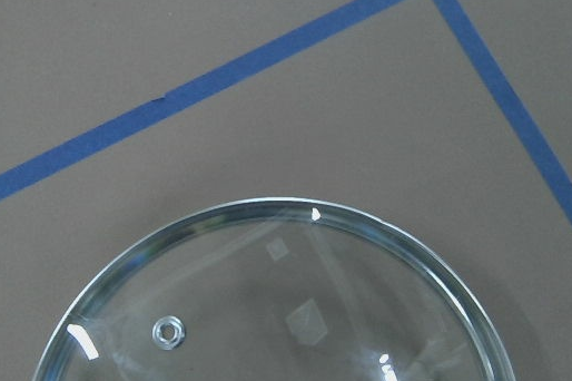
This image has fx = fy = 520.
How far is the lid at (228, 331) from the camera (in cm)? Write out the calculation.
True size ≈ 17.4 cm
Endpoints: (55, 331), (494, 331)
Size in pixels = 494 − 55 = 439 px
Depth = focal length × true size ÷ size in pixels = 520 × 17.4 ÷ 439 = 20.6 cm
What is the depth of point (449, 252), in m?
0.219
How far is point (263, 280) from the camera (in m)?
0.212
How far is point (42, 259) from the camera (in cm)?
21.4
